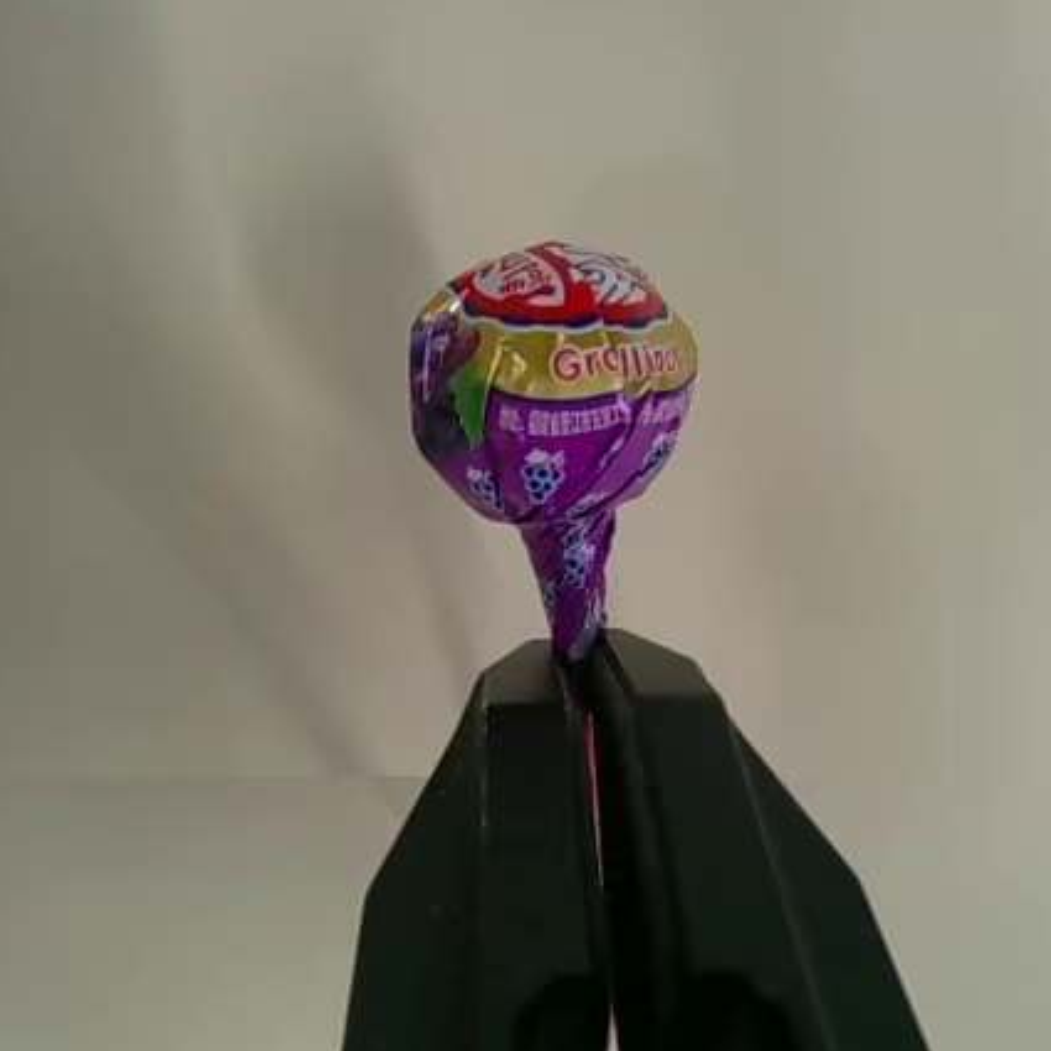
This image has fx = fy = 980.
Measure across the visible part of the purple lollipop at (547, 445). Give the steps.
Real span ≈ 2.6 cm
Opposite edges: (466, 503), (696, 340)
Span in the image = √((696 − 466)² + (503 − 340)²) = 282 px
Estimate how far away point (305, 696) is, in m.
0.122
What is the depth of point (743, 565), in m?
0.120
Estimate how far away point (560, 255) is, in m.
0.088
